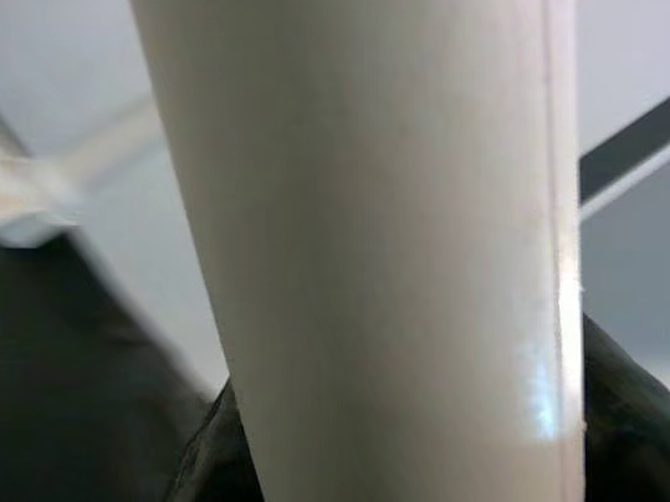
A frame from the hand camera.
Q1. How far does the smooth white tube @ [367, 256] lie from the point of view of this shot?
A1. 55 mm

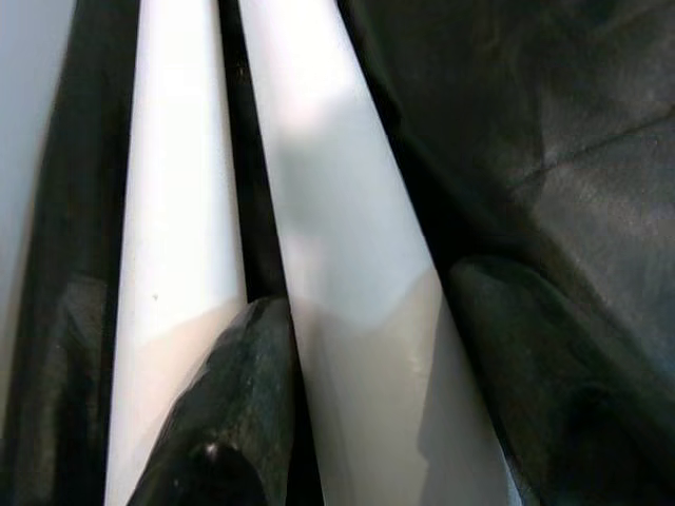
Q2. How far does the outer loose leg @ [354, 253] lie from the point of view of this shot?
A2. 98 mm

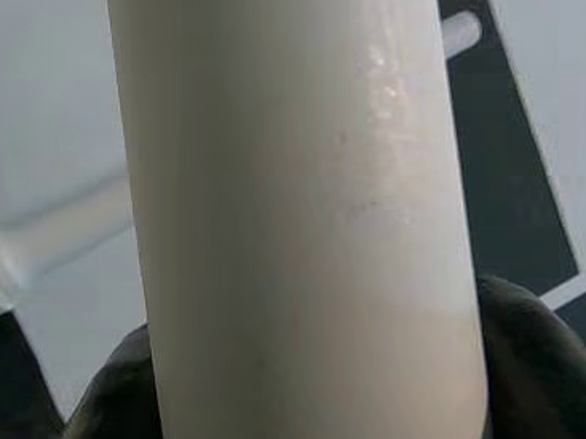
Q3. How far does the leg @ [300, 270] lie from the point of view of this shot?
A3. 58 mm

